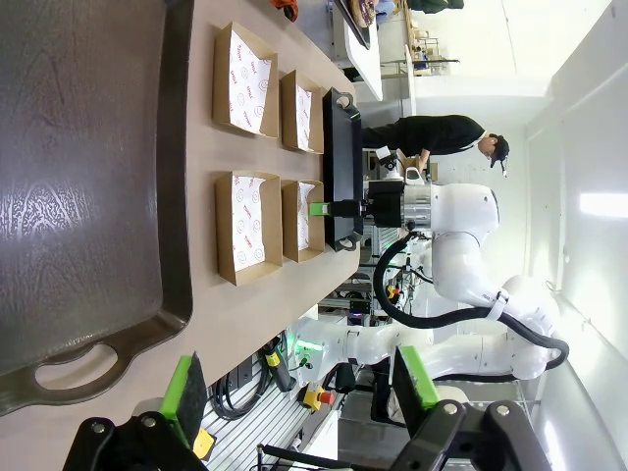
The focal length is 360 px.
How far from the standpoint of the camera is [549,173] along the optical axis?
124.03 inches

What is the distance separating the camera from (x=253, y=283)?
1.736 feet

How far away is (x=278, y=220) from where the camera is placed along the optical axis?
0.539 m

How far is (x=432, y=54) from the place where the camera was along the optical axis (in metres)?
3.356

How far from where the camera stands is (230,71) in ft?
1.321

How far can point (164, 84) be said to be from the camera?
0.323m

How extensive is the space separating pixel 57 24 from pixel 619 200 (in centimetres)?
291.0

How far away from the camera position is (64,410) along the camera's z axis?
0.221m

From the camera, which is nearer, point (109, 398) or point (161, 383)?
point (109, 398)

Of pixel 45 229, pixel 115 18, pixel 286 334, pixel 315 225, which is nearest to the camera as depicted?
pixel 45 229

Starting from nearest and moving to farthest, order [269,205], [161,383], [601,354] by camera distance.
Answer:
[161,383] → [269,205] → [601,354]

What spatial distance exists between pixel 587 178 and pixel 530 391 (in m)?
2.607

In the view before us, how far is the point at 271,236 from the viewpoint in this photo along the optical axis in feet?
1.780

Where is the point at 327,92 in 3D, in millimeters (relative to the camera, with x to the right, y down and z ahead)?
(34, -353, 800)

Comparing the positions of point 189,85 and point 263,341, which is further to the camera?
point 263,341

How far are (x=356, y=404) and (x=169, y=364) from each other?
364.4 centimetres

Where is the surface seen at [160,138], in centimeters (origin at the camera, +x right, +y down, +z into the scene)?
(-15.5, -10.3, 32.9)

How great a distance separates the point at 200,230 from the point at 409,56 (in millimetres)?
3566

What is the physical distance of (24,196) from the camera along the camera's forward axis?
0.197m

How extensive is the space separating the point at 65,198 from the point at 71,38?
5.41 inches

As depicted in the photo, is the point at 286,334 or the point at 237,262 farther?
the point at 286,334

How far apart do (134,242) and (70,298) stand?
8.8cm

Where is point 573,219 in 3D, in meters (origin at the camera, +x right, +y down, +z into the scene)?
(2.410, -0.194, 2.665)
